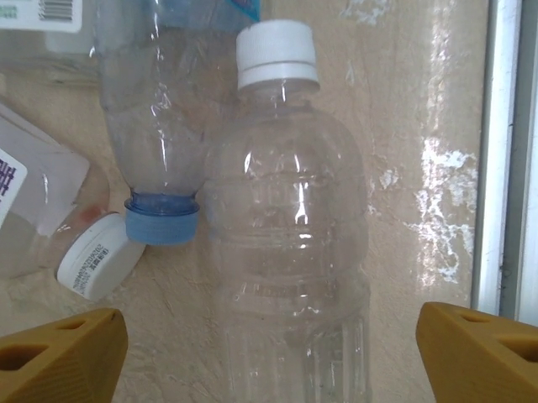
1. Assuming the fingertips can cover 3.1 cm in a straight line, is the blue cap @ (x=161, y=227) close enough for them to reach? (yes/no)
No
2. From the blue cap @ (x=161, y=227), in which camera directions and by how much does the white cap @ (x=277, y=53) lie? Left/right, up/down, forward/back please. Round it.
5 cm to the right, then 6 cm up, then 3 cm back
